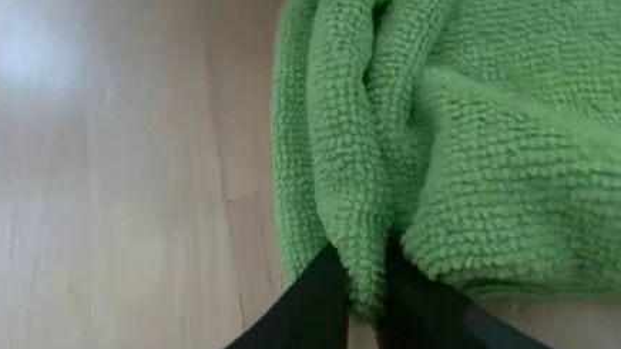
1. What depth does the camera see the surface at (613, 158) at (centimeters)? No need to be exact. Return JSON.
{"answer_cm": 8}
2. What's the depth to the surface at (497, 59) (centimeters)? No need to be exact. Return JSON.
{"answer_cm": 11}
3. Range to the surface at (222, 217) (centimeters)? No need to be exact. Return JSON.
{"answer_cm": 11}
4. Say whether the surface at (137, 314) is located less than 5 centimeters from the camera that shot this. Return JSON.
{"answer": false}
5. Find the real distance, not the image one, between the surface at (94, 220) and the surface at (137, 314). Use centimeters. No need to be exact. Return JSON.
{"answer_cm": 3}
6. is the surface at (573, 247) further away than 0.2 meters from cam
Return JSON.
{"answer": false}
